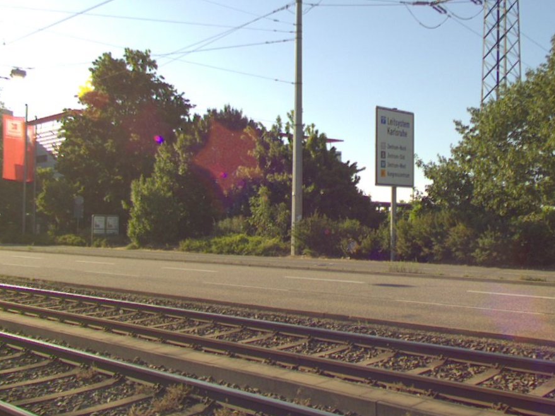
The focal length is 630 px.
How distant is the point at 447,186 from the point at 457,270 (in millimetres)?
13072

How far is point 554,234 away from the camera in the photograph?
2020 cm

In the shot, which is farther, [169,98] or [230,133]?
[169,98]

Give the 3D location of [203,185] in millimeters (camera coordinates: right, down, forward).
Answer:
(-4463, -1328, 38183)

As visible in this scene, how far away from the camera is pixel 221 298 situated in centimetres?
1283

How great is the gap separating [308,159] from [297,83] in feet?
22.1

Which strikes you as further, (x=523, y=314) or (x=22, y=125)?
(x=22, y=125)

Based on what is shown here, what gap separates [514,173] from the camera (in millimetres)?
25456

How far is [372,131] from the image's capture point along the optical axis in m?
23.7

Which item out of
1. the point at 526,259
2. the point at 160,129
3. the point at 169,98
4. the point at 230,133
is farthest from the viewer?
the point at 169,98

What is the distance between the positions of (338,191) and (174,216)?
30.7 ft

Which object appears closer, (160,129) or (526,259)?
(526,259)

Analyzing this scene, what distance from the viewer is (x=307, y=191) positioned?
1284 inches

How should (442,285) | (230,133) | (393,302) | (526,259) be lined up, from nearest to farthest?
(393,302) → (442,285) → (526,259) → (230,133)

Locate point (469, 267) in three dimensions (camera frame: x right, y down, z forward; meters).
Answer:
(6.54, 1.96, 21.32)

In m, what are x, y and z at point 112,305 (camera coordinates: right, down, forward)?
(-3.09, 1.78, 11.87)

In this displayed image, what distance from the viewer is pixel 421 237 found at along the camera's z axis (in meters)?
23.6

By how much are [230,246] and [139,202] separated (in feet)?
24.8

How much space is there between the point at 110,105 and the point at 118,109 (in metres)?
1.27

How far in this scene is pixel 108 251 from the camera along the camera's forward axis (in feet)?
115

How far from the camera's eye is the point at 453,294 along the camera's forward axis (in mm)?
13903

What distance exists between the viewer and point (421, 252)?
23343 mm

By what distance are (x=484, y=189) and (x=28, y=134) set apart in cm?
3739
